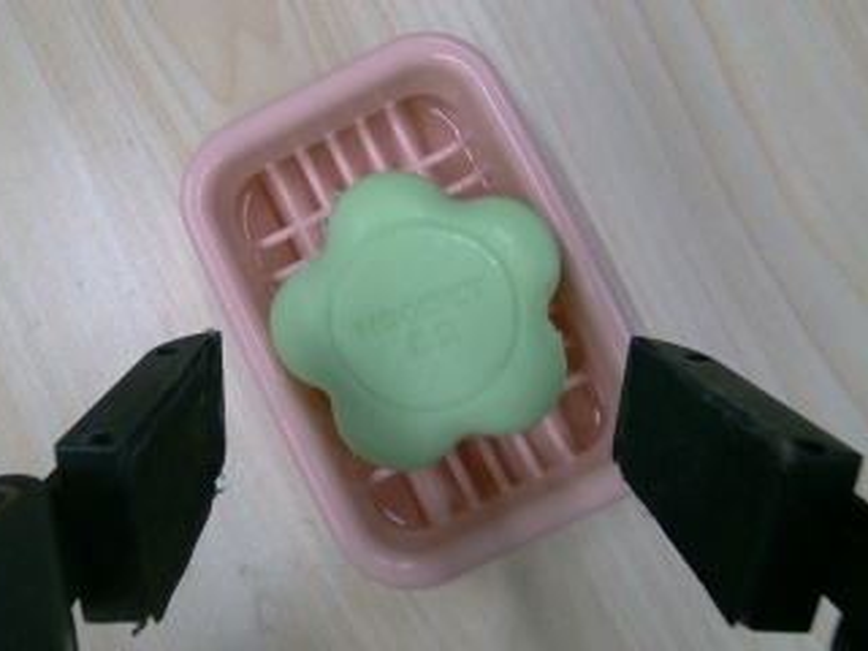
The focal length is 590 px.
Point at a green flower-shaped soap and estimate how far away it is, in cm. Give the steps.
Position in the image: (416, 318)
Edges: (408, 174), (424, 466)
Size in the image = sqrt((424 - 408)^2 + (466 - 174)^2) = 292 px
Physical size: about 6.2 cm
Depth = focal length * physical size / size in the image = 590 * 6.2 / 292 = 12.5 cm
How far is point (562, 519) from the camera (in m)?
0.137
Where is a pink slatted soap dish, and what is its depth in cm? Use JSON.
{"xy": [237, 174], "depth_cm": 14.9}
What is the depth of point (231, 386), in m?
0.172
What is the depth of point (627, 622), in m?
0.164
